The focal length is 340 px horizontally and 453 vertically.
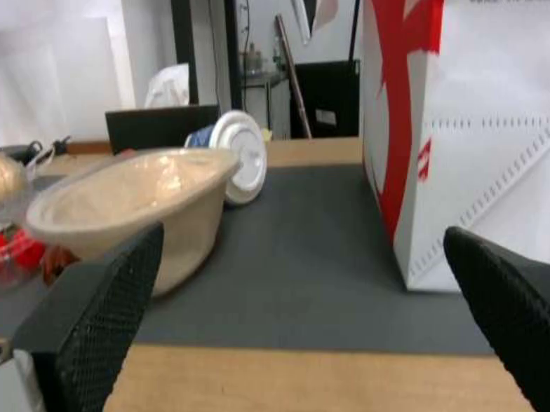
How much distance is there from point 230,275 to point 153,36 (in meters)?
0.802

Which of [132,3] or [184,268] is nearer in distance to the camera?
[184,268]

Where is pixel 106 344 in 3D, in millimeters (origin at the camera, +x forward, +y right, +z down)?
(84, -42, 26)

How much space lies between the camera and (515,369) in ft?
0.297

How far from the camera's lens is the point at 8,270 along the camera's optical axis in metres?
0.318

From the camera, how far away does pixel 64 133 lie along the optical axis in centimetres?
90.8

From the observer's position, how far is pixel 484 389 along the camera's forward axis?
18.4 cm

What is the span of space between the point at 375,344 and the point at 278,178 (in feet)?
1.144

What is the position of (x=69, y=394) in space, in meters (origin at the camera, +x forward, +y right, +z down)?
(0.070, -0.043, 0.030)

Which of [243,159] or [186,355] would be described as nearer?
[186,355]

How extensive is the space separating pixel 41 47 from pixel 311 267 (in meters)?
0.900

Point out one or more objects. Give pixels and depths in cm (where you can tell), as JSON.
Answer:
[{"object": "bag", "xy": [490, 119], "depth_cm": 22.6}, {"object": "bowl", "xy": [139, 207]}]

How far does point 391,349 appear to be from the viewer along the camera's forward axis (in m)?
0.214

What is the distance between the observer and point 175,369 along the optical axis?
0.215 m

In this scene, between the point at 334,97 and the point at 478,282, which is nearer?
the point at 478,282

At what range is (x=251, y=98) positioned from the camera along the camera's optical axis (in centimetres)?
184.9

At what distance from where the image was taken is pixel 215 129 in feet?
1.413

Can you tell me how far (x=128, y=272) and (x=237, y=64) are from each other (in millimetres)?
1433
